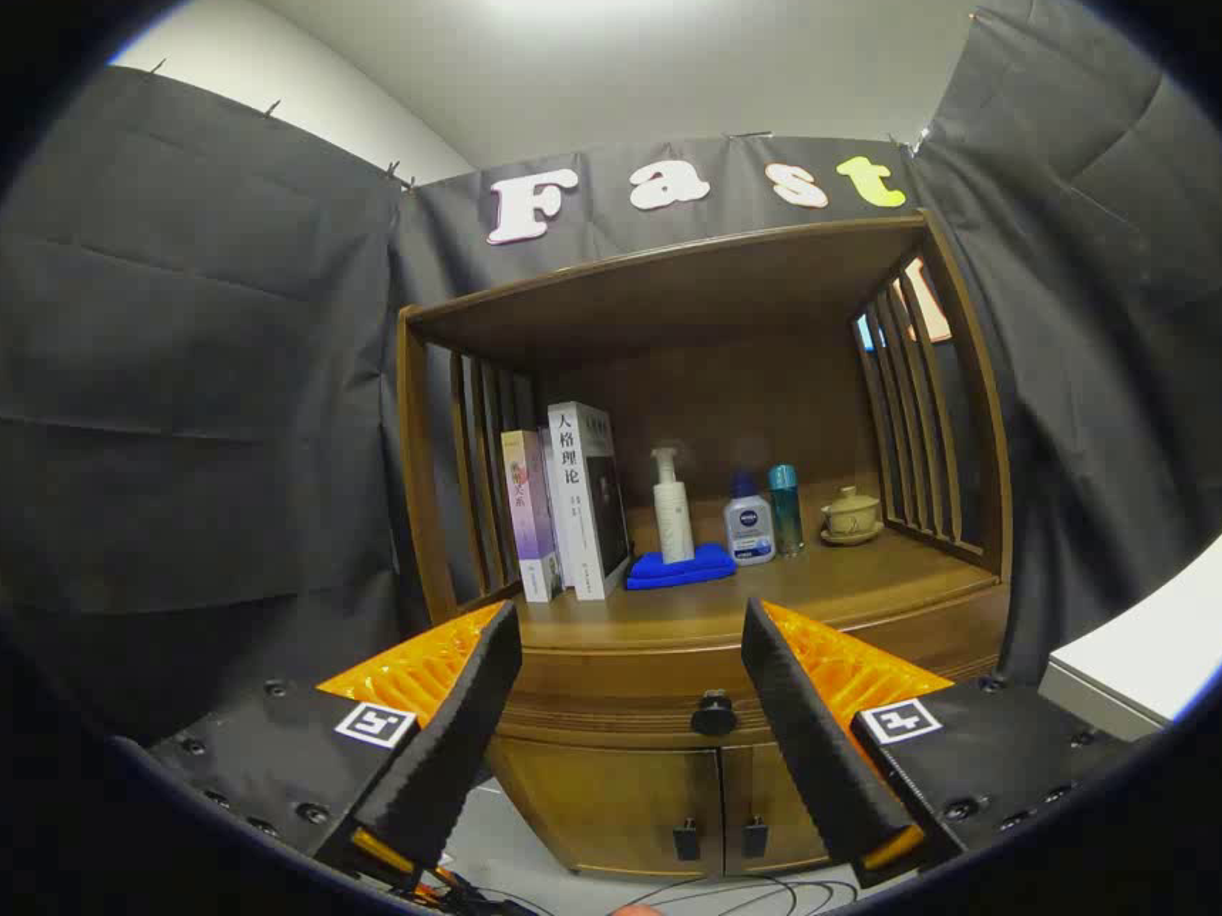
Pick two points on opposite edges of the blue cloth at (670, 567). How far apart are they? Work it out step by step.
Physical span ≈ 14.0 cm
Opposite edges: (627, 575), (731, 558)
Span in the image = √((731 - 627)² + (575 - 558)²) = 105 px
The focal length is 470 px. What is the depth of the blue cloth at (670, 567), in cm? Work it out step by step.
Depth = focal length · physical span / span in the image = 470 · 14.0 / 105 = 62.7 cm
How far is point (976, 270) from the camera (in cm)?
100.1
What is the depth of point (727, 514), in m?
0.632
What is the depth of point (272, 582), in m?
0.662
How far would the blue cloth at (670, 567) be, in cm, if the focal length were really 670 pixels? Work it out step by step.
Depth = focal length · physical span / span in the image = 670 · 14.0 / 105 = 89.3 cm
